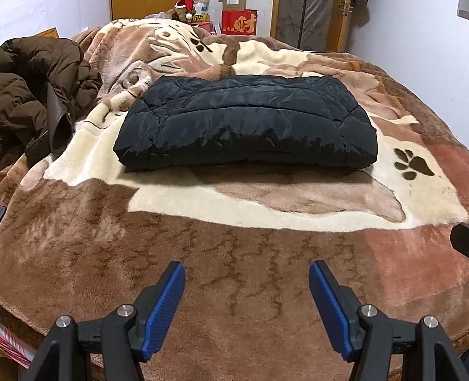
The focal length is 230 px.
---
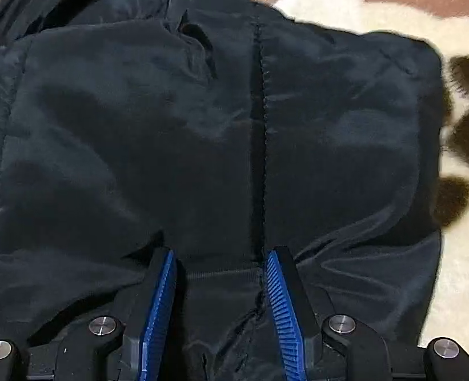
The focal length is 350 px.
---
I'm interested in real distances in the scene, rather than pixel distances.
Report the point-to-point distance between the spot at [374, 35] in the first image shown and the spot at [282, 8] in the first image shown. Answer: 1252 mm
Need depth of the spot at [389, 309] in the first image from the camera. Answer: 221 mm
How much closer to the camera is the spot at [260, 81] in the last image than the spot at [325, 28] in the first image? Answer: 2280 mm
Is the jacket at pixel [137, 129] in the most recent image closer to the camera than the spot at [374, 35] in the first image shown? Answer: yep
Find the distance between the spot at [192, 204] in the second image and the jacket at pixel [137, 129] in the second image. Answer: 33 mm
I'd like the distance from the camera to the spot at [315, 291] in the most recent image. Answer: 89 mm
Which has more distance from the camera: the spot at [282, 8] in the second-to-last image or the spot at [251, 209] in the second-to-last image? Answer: the spot at [282, 8] in the second-to-last image
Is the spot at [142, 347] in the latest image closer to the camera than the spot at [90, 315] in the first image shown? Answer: yep
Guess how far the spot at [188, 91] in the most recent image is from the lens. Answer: 131 mm
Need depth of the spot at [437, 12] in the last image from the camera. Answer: 192 mm
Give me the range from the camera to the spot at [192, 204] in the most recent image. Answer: 121 mm
